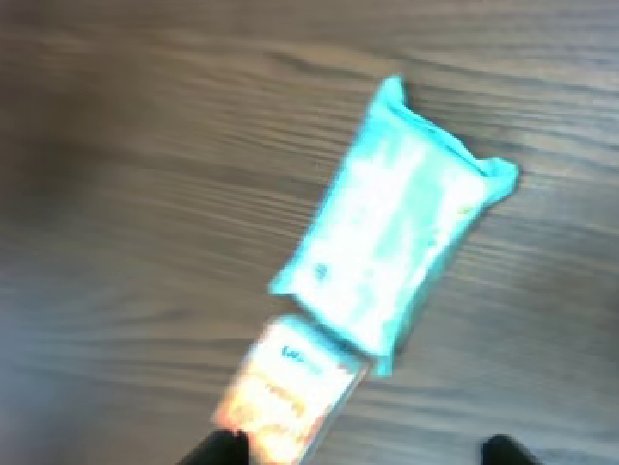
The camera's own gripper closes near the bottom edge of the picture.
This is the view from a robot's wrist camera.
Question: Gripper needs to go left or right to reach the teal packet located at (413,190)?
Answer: Right

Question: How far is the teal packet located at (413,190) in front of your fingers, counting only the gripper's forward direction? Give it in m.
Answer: About 0.174 m

